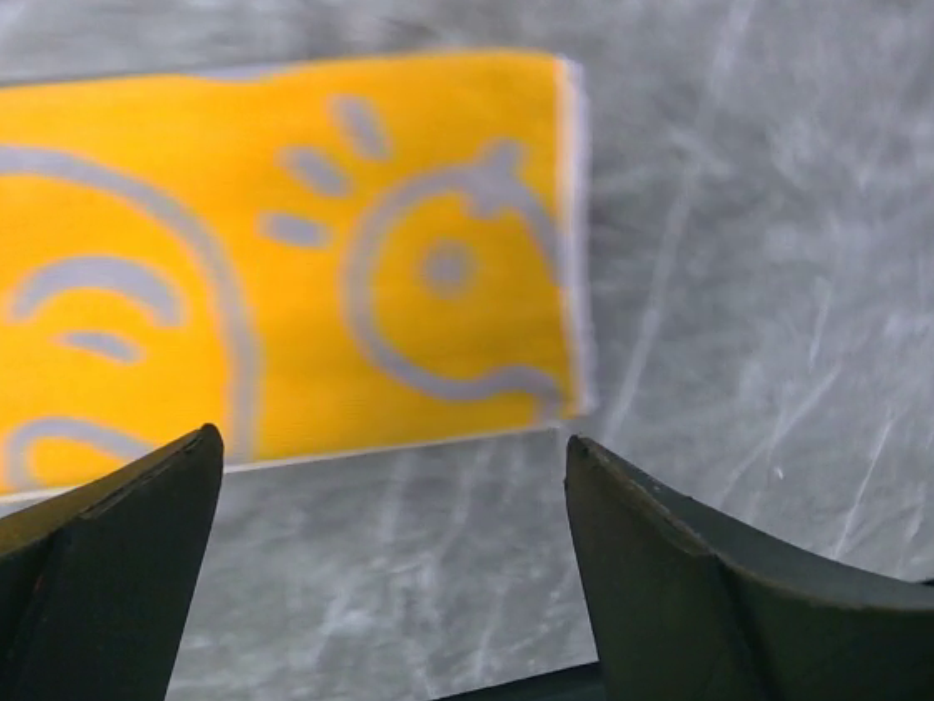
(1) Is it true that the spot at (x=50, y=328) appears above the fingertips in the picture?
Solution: Yes.
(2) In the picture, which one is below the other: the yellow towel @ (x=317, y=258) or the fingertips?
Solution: The fingertips appear below the yellow towel @ (x=317, y=258) in the picture.
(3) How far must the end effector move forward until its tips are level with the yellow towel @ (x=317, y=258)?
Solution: Looks like 85mm.
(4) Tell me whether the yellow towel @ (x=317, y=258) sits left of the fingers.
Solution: yes
